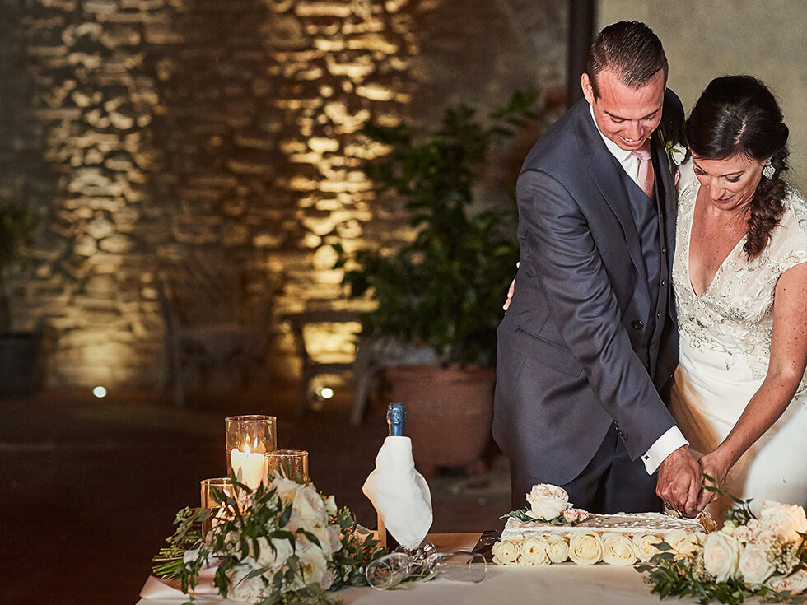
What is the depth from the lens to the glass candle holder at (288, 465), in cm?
440.1
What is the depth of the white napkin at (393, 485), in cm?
440.1
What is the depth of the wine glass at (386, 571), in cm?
434.8
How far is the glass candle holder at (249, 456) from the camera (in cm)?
457.9
